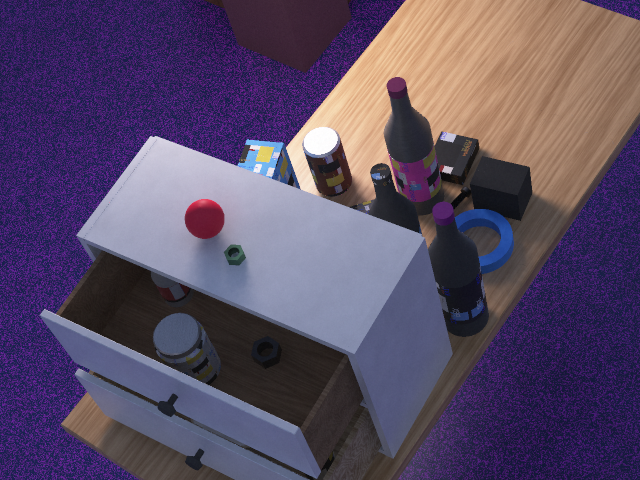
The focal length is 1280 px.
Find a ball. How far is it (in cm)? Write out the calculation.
Position in the image: (204, 218)
Opposite edges: (185, 219), (224, 219)
Span in the image = 224 - 185 = 39 px
Actual span: about 5.5 cm
Depth = focal length * actual span / span in the image = 1280 * 5.5 / 39 = 180.5 cm
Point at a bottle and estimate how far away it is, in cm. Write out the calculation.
Position in the image: (412, 151)
Opposite edges: (388, 151), (432, 140)
Span in the image = sqrt((432 - 388)^2 + (151 - 140)^2) = 45 px
Actual span: about 7.4 cm
Depth = focal length * actual span / span in the image = 1280 * 7.4 / 45 = 210.5 cm
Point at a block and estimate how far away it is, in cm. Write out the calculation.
Position in the image: (501, 187)
Opposite edges: (471, 180), (530, 195)
Span in the image = sqrt((530 - 471)^2 + (195 - 180)^2) = 61 px
Actual span: about 10.6 cm
Depth = focal length * actual span / span in the image = 1280 * 10.6 / 61 = 222.4 cm
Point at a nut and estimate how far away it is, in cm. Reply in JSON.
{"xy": [234, 259], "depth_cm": 178.6}
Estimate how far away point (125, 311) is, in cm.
198.5
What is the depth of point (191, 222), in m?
1.795
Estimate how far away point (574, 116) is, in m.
2.242
